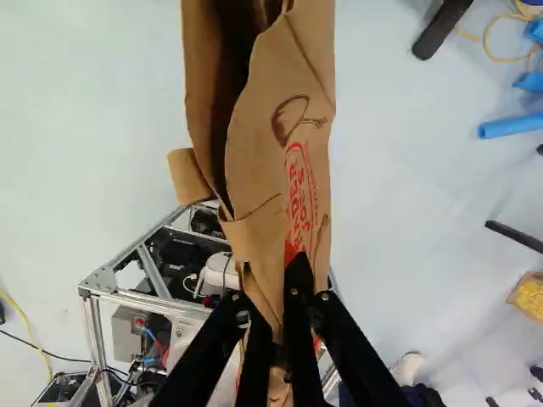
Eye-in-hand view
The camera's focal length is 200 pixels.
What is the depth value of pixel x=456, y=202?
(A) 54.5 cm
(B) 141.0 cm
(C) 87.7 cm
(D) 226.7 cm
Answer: C
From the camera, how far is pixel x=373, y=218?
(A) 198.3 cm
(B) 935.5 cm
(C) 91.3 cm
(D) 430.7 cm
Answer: C
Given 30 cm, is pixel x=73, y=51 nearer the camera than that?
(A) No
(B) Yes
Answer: A
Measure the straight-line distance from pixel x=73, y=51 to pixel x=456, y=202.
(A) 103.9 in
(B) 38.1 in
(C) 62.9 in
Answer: C
